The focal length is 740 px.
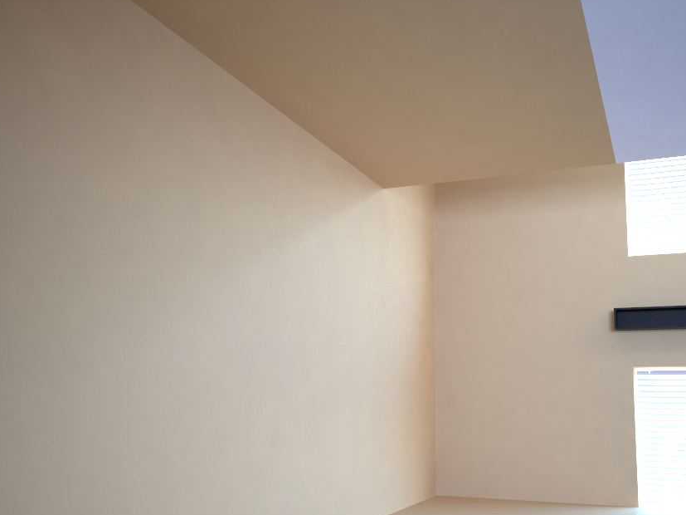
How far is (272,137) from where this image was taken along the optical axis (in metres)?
5.07

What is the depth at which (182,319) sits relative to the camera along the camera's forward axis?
399cm

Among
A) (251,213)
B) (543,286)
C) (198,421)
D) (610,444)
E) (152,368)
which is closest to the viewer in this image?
(152,368)

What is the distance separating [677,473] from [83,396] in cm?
633

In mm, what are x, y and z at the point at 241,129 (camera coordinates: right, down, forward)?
(-636, -799, 4702)

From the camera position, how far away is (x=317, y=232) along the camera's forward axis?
18.4 ft

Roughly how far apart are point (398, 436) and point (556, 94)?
3.61m

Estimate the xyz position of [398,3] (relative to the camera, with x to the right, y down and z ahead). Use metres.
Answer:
(0.28, -1.27, 3.78)

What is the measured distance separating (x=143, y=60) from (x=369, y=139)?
2.22m

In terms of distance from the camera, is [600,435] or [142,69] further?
[600,435]

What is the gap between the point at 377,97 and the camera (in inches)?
194

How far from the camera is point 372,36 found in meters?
4.12

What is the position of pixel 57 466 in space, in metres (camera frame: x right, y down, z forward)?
(-1.21, 0.89, 3.10)

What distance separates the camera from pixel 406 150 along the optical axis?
19.5ft

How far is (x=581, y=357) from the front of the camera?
7.60 metres

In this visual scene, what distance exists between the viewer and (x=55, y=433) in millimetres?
3105

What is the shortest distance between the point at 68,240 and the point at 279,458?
88.7 inches

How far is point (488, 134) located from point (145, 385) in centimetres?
322

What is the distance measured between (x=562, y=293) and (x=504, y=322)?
0.69 meters

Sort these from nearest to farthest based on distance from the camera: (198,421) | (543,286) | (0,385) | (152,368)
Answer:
(0,385) → (152,368) → (198,421) → (543,286)

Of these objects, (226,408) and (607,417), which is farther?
(607,417)

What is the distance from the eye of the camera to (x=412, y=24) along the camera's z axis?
3981 mm

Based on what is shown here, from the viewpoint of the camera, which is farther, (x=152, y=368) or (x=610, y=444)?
(x=610, y=444)
